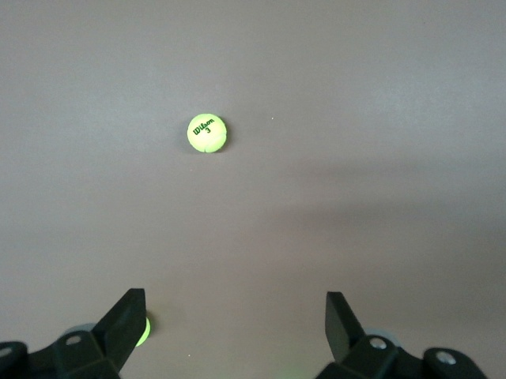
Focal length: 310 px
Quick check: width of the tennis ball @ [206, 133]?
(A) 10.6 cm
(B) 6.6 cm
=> (B) 6.6 cm
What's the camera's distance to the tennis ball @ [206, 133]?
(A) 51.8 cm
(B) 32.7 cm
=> (A) 51.8 cm
